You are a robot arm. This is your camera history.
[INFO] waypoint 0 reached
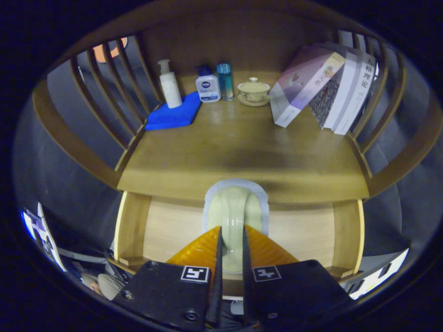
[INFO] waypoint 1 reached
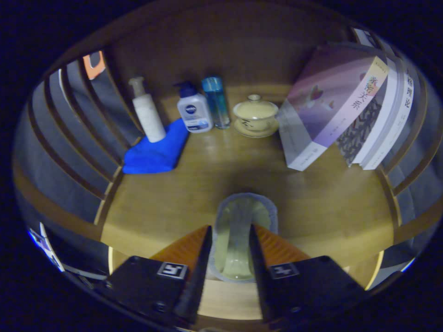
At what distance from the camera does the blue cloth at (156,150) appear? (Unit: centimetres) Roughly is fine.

around 28 cm

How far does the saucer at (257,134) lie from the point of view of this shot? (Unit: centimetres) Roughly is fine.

around 26 cm

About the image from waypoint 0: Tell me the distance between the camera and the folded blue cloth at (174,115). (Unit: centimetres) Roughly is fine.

around 34 cm

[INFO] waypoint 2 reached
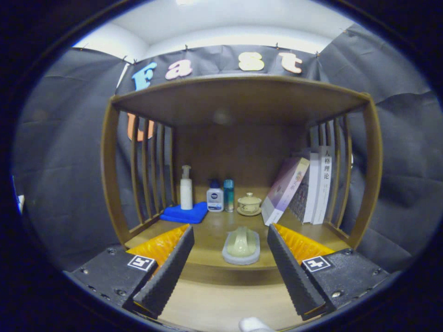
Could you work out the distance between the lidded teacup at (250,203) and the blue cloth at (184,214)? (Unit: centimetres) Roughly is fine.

around 21 cm

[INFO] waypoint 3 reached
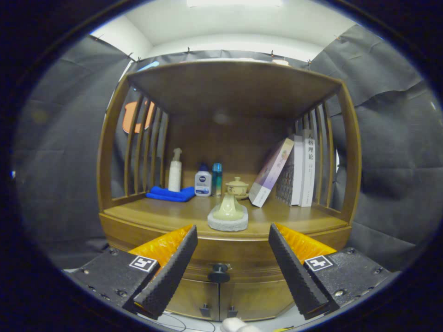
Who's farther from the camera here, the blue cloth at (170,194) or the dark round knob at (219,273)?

the blue cloth

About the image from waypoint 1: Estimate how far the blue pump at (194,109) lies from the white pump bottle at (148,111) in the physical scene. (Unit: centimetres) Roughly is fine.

around 11 cm

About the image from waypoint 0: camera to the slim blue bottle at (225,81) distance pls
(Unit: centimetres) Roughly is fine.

around 33 cm

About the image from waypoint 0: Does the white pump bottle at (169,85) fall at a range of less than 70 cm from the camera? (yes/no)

yes

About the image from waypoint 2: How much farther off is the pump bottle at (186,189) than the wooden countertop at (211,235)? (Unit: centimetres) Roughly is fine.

around 17 cm

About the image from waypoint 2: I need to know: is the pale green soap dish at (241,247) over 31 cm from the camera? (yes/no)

no

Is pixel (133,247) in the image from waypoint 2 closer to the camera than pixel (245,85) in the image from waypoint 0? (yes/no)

yes

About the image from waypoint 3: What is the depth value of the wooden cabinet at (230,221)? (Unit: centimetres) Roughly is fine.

around 24 cm

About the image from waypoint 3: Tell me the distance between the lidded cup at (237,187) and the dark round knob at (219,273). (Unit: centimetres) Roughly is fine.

around 34 cm

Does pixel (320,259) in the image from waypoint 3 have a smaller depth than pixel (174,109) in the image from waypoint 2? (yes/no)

yes

